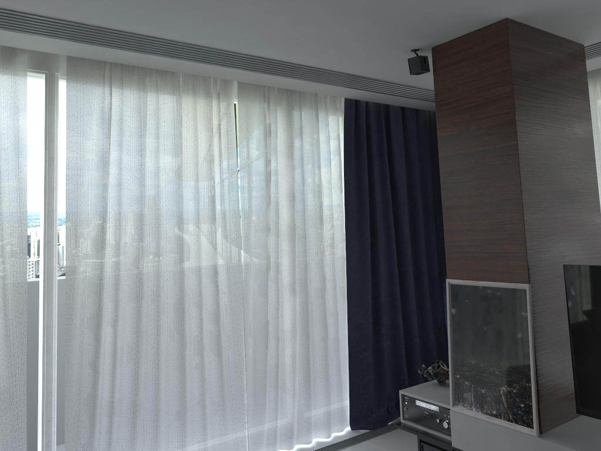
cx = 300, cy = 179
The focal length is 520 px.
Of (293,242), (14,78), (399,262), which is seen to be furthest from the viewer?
(399,262)

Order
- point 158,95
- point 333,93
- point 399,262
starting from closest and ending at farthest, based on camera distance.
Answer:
point 158,95 < point 333,93 < point 399,262

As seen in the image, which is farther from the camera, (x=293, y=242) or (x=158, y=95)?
(x=293, y=242)

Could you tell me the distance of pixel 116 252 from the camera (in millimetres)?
3040

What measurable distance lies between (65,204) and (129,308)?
734 mm

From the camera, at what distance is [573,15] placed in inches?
105

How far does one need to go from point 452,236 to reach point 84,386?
221 cm

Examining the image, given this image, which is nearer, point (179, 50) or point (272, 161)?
point (179, 50)

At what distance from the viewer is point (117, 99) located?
3158 mm

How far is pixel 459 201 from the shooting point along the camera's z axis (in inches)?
113

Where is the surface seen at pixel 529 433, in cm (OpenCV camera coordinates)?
(108, 120, 245)

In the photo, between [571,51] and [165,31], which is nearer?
[165,31]

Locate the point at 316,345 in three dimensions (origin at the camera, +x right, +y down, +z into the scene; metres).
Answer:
(0.11, 1.22, 3.83)

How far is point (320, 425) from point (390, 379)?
725 millimetres

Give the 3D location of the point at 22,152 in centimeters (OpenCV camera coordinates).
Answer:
(-153, -14, 285)

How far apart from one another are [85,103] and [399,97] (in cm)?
237

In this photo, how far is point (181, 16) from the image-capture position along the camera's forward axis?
2486mm

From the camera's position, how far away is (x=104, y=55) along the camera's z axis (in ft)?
9.76

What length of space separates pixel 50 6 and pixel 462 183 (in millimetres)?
2232

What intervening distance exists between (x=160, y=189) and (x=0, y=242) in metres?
0.91

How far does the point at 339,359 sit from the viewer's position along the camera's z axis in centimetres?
390

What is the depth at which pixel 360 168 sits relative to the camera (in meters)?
4.20

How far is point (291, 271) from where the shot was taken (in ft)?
12.2
